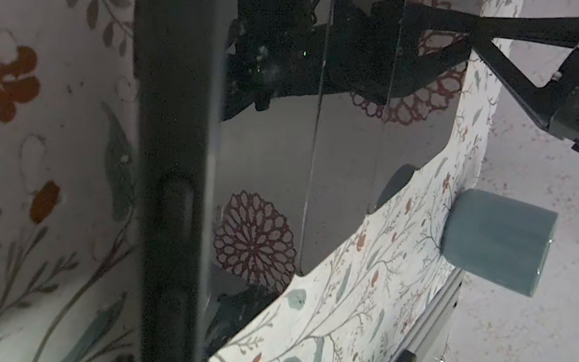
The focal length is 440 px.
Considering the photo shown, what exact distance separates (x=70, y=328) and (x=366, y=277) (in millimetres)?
241

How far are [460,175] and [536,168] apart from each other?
15.6cm

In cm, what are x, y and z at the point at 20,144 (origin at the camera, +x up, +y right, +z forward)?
(0.7, -5.7, 8.4)

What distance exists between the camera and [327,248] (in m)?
0.233

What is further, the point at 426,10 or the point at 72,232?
the point at 426,10

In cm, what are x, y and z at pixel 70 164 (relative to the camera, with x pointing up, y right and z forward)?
(0.3, -5.2, 9.7)

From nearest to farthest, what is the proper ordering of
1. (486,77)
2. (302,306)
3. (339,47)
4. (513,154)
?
1. (339,47)
2. (302,306)
3. (486,77)
4. (513,154)

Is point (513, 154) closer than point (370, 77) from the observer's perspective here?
No

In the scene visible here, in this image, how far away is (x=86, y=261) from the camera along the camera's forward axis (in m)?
0.111

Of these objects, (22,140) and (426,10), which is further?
(426,10)

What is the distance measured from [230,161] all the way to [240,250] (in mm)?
36

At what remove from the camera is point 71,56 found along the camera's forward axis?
0.290 ft

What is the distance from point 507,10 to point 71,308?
46.8cm

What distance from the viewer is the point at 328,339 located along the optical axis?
11.67 inches

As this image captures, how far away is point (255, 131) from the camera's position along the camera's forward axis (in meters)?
0.146

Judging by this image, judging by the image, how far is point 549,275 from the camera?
63.4 cm

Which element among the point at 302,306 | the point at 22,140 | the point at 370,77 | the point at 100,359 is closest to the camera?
the point at 22,140

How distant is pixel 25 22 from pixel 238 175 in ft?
0.269

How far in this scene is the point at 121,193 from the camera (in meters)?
0.114

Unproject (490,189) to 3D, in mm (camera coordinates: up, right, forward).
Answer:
(-4, 230, 632)

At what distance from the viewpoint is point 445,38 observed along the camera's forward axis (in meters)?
0.289

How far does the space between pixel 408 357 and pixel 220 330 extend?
14.18 inches

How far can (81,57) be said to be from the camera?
91mm
